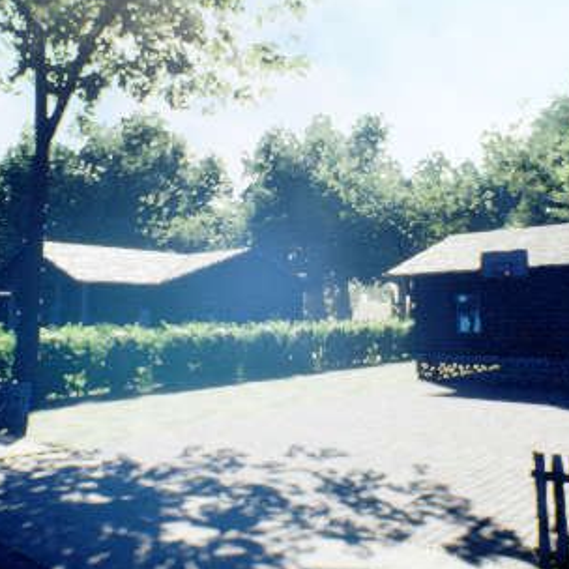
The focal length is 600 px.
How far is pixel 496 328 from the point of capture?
23.6 metres

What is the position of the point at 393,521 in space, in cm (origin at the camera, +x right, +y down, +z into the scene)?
(154, 320, 855)

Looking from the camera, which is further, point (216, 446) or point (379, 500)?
point (216, 446)

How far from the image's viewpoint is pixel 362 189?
70.6 m

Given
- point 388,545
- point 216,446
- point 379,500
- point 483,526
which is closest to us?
point 388,545

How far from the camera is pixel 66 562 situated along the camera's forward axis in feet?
24.4

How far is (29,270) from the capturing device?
763 inches

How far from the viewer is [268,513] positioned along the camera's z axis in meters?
8.98

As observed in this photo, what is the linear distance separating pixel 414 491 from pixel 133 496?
14.5 feet

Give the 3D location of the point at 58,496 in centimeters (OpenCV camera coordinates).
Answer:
(-343, 321, 992)

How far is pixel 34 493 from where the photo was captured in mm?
10193

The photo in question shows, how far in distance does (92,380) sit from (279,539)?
54.6ft

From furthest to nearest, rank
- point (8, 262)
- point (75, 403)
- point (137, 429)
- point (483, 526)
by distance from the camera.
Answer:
point (8, 262)
point (75, 403)
point (137, 429)
point (483, 526)

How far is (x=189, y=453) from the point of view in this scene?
511 inches

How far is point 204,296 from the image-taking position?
33635mm

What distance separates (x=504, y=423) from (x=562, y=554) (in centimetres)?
929

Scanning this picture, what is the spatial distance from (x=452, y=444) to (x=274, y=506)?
5.38 meters

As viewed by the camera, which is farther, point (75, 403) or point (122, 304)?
point (122, 304)

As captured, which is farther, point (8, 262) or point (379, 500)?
point (8, 262)

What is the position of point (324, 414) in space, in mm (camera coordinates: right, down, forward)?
(1206, 3601, 17459)

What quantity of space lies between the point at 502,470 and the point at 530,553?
380 cm

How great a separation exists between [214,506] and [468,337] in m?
17.4

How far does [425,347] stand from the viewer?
2577cm
